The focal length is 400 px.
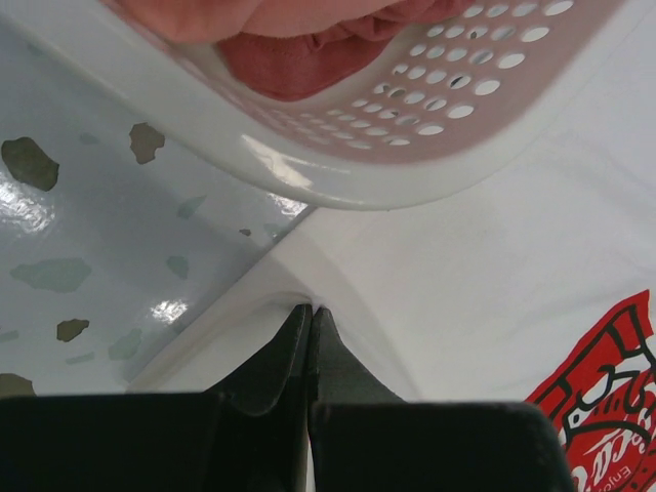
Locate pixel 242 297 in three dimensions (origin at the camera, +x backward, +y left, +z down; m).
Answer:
(-0.182, 0.042, 0.022)

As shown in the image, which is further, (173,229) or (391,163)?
(173,229)

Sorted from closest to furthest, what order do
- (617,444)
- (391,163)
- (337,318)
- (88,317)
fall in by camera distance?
(391,163)
(88,317)
(337,318)
(617,444)

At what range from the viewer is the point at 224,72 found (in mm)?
142

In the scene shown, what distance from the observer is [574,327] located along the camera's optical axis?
0.934 feet

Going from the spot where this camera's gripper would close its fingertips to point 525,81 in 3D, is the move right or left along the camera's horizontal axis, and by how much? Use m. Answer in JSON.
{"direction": "right", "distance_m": 0.061}

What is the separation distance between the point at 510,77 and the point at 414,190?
0.165ft

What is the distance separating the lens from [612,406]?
0.34 meters

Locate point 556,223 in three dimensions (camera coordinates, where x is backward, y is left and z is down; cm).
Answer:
(-24.7, -13.8, -1.6)

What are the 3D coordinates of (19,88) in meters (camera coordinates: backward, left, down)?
(-0.131, 0.104, -0.053)

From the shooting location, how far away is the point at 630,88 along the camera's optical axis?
240mm

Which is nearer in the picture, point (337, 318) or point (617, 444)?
point (337, 318)

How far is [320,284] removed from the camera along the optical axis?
195mm

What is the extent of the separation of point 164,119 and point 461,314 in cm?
20.6

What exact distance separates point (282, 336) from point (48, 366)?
11.4cm

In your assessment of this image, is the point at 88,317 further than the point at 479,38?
Yes

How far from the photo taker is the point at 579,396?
31.3 centimetres

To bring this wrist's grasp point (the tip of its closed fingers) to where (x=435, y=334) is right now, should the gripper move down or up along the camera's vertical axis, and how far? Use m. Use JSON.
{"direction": "down", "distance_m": 0.026}

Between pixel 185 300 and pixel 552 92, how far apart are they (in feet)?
0.50

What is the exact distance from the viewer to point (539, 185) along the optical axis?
0.762 feet

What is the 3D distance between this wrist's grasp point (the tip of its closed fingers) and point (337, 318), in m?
0.06

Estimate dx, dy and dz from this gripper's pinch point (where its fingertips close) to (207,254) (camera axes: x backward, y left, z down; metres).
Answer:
(-0.022, 0.046, -0.022)

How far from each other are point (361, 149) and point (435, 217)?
117 millimetres

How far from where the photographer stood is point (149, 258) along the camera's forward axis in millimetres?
162

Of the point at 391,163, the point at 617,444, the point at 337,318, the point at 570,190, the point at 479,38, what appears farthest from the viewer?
the point at 617,444

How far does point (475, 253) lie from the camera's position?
22.8 cm
